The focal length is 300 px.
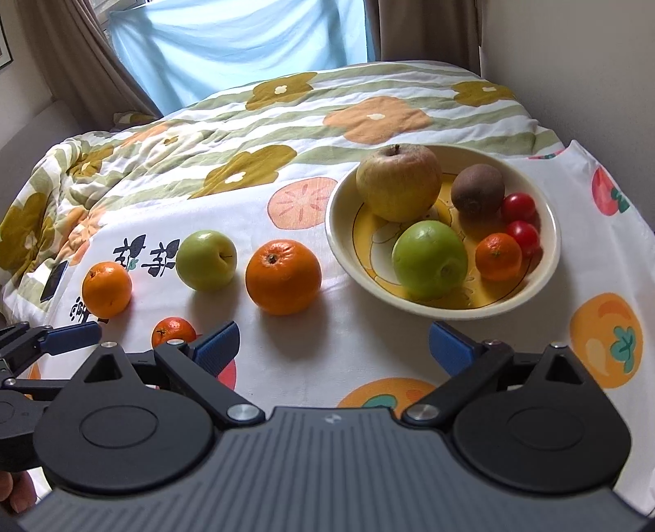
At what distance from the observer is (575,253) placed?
8.47 inches

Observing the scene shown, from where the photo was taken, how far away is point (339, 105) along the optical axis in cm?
85.7

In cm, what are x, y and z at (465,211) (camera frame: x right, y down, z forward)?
(11.6, -3.4, 24.3)

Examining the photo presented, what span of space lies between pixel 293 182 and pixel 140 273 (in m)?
0.206

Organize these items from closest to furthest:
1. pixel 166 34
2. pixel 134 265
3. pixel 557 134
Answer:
pixel 134 265
pixel 557 134
pixel 166 34

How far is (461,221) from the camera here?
0.255 meters

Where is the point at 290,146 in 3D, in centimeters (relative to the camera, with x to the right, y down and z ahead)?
(-10.3, -26.5, 73.5)

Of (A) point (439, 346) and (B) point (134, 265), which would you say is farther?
(B) point (134, 265)

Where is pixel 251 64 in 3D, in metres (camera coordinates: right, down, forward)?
(-0.399, -0.936, 1.281)

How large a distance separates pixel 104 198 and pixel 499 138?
1.204m

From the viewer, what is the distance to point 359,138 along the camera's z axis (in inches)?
28.11

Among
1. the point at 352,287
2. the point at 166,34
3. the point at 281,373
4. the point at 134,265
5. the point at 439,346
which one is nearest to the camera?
the point at 439,346

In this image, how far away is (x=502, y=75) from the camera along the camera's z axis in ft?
3.174

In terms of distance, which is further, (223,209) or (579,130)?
(579,130)

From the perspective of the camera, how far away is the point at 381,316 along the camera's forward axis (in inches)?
8.58

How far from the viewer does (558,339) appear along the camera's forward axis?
17.4 cm

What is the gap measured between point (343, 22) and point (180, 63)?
2.778 feet

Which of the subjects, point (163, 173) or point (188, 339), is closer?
point (188, 339)

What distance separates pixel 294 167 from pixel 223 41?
1097mm

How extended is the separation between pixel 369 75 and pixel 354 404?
1086 millimetres

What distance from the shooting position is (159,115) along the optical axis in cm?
138.2

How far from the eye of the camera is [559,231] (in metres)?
0.194

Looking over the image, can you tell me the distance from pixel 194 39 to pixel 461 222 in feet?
5.156
